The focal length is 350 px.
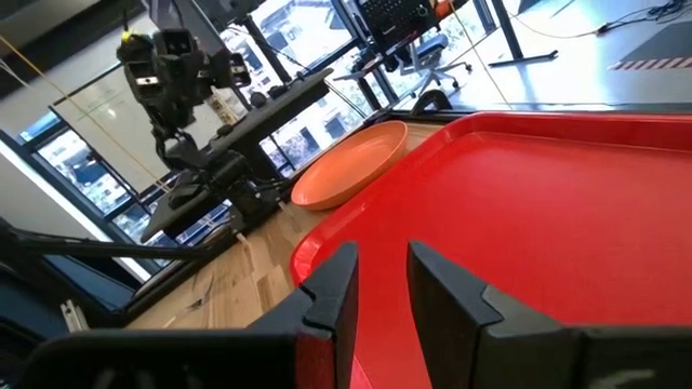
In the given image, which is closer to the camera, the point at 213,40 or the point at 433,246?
the point at 433,246

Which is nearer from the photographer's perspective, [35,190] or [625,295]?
[625,295]

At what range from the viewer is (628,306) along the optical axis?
0.217 m

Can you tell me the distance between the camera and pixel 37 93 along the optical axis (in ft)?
9.374

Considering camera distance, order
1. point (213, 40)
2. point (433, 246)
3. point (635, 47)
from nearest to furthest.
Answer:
point (433, 246)
point (213, 40)
point (635, 47)

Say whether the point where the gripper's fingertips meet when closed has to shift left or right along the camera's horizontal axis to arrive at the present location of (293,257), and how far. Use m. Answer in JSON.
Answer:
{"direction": "left", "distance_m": 0.091}

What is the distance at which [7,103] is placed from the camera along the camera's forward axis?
9.229ft

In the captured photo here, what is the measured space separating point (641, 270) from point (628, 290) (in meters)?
0.018

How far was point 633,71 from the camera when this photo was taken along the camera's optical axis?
2.116 metres

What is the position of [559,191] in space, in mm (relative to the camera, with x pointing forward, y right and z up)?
(328, 195, 3)

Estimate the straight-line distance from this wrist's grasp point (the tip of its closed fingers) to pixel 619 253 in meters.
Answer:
0.228

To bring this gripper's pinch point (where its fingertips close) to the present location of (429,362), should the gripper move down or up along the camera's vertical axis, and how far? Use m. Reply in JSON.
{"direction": "down", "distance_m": 0.023}

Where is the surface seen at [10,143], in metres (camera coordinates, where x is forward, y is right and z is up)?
(2.881, -2.845, 0.430)

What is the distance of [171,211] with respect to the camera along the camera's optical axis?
1108mm

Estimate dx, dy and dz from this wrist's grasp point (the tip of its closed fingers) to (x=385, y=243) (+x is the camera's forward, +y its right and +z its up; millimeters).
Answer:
(313, 29, -40)

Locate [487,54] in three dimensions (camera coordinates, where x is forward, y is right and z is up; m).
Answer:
(3.672, 1.419, 1.480)

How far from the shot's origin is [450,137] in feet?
1.793

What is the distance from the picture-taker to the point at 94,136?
2.856 meters

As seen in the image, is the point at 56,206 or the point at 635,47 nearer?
the point at 635,47

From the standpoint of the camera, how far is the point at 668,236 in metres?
0.238

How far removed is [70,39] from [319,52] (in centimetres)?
211.1

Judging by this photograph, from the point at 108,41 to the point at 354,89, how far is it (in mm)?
2133

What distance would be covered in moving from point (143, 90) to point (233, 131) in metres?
0.785

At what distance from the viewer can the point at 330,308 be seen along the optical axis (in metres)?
0.064

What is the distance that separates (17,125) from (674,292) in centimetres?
403.3

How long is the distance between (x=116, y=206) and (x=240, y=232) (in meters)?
3.266

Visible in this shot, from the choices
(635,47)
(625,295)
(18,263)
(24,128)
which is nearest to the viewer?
(625,295)
